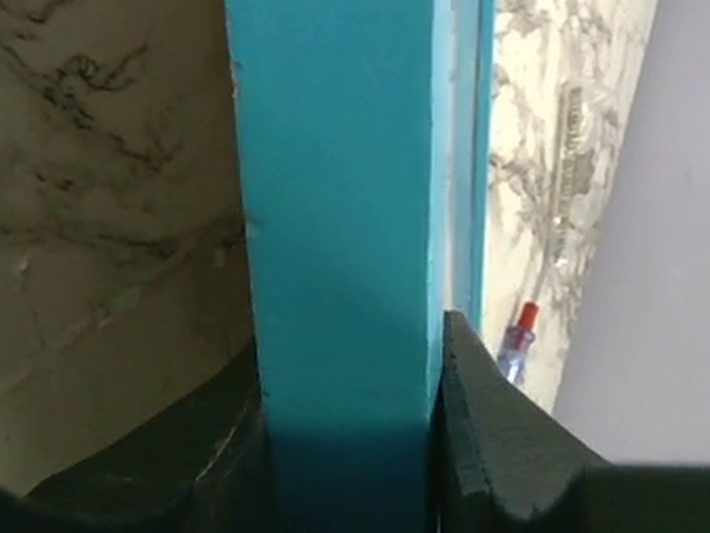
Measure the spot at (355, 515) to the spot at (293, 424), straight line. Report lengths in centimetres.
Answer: About 1.5 centimetres, straight-line.
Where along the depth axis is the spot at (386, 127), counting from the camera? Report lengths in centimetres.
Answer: I'd estimate 8.5 centimetres.
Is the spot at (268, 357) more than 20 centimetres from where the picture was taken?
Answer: no
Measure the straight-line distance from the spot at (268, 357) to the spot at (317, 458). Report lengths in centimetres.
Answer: My estimate is 1.5 centimetres.
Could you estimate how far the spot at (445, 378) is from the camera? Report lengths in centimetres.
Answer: Roughly 11.0 centimetres.
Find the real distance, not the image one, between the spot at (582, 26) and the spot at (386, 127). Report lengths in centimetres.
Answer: I'd say 59.4 centimetres.
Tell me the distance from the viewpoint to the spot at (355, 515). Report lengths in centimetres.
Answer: 10.6 centimetres.
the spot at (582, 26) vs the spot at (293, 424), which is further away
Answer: The spot at (582, 26), it's more distant.
